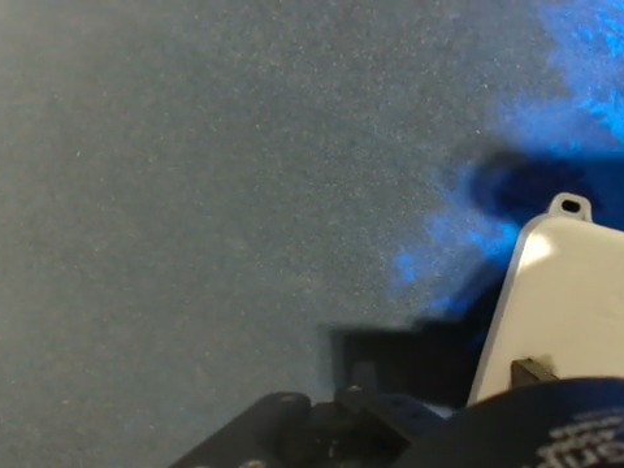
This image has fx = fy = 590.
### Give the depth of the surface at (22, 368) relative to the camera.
It's 26.3 centimetres away.

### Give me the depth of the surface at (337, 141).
I'd estimate 23.3 centimetres.

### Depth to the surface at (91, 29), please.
It's 24.4 centimetres away.

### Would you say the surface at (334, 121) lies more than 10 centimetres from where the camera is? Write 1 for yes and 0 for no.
1

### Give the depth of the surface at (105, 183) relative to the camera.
It's about 24.9 centimetres away.

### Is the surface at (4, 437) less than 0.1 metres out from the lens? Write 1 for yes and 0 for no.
0

